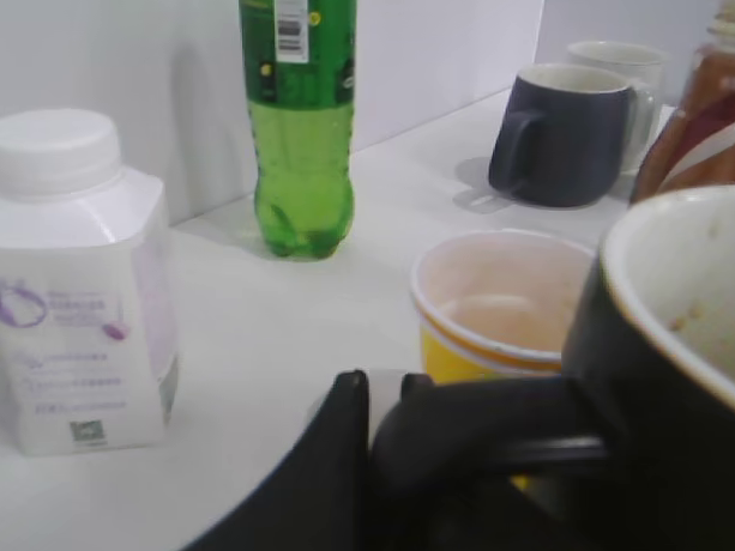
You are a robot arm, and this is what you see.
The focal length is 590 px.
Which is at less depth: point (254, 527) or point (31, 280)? The nearer one is point (254, 527).
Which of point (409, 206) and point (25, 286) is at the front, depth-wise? Point (25, 286) is closer.
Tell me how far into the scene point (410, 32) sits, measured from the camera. 51 cm or so.
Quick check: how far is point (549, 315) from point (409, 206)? It comes to 22 cm.
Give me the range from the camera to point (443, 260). The camera is 21 cm from point (443, 260).
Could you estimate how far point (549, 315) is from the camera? 22 cm or so.
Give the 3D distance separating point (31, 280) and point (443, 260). ~13 cm
